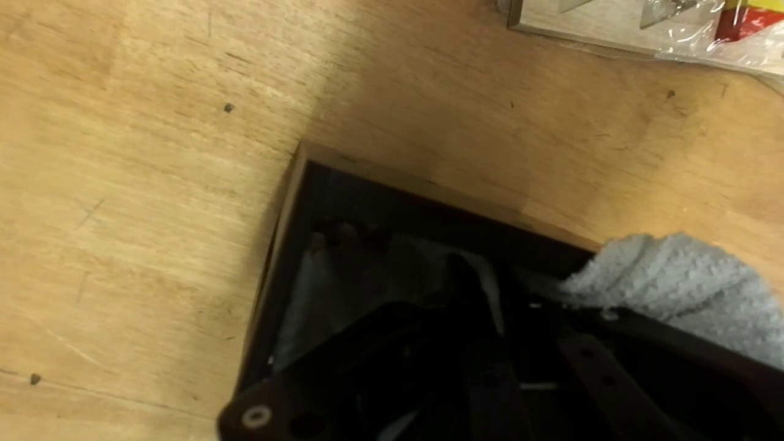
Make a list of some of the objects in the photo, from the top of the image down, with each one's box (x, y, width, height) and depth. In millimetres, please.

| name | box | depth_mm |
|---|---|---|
| clear plastic package | [641, 0, 143, 78] | 238 |
| wooden tray | [509, 0, 275, 81] | 234 |

